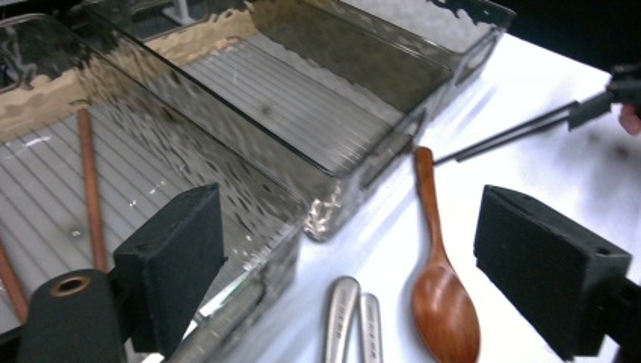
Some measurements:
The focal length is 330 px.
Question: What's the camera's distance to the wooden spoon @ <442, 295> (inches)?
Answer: 8.0 in

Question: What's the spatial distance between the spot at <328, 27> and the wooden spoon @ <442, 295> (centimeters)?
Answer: 25.2 cm

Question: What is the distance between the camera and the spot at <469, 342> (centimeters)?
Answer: 18.9 cm

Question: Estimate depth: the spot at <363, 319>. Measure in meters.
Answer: 0.200 m

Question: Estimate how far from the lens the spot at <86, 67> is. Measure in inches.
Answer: 9.6 in

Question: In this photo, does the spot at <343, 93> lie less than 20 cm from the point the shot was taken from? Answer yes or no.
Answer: no

